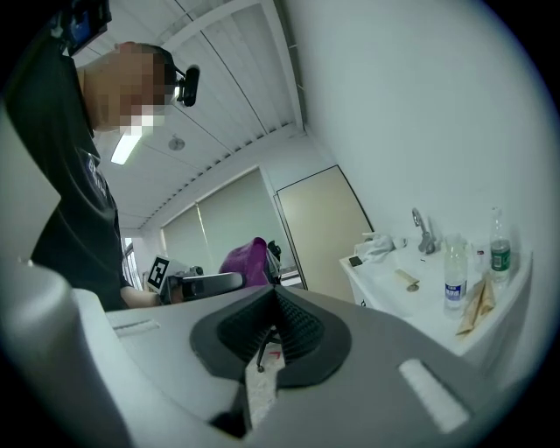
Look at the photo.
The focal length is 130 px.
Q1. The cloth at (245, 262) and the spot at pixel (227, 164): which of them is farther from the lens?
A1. spot at pixel (227, 164)

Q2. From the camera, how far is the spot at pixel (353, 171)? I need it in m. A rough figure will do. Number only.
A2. 1.25

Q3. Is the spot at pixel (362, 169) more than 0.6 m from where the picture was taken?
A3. yes

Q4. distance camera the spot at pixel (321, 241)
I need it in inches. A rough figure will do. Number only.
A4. 58

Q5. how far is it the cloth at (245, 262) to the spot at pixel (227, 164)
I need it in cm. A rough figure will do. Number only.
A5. 267

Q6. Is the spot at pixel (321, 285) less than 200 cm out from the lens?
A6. yes

